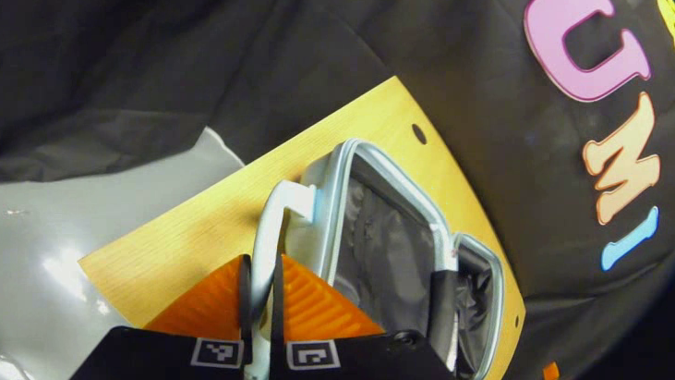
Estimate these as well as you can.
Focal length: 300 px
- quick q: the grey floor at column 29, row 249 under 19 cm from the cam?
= nope
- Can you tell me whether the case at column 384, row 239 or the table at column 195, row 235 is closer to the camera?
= table
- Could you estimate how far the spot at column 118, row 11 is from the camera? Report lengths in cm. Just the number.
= 28.5
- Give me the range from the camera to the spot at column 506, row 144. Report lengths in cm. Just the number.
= 65.6
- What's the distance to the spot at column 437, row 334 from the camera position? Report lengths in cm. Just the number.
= 27.7
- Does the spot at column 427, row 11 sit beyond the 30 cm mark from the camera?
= yep
